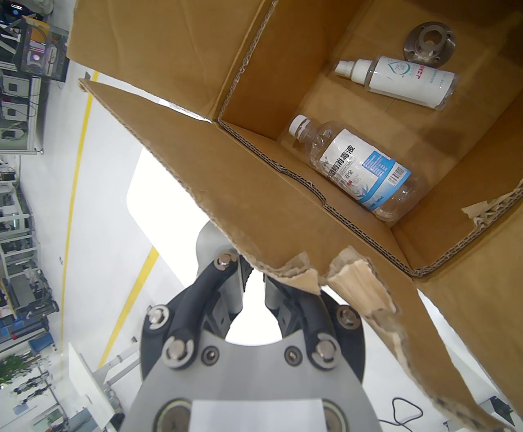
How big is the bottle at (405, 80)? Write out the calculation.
Physical size: about 13.6 cm
Endpoints: (338, 62), (451, 93)
Size in the image = sqrt((451 - 338)^2 + (93 - 62)^2) = 117 px
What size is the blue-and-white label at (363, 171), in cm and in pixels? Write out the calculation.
Physical size: about 9.0 cm
Endpoints: (329, 146), (393, 193)
Size in the image = sqrt((393 - 329)^2 + (193 - 146)^2) = 79 px
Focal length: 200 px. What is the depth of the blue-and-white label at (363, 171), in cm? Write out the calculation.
Distance = focal length * physical size / size in the image = 200 * 9.0 / 79 = 22.8 cm
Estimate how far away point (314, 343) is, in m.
0.062
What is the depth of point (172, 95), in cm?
17.4
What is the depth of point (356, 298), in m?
0.082
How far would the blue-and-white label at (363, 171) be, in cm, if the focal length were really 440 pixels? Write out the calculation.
Distance = focal length * physical size / size in the image = 440 * 9.0 / 79 = 50.1 cm
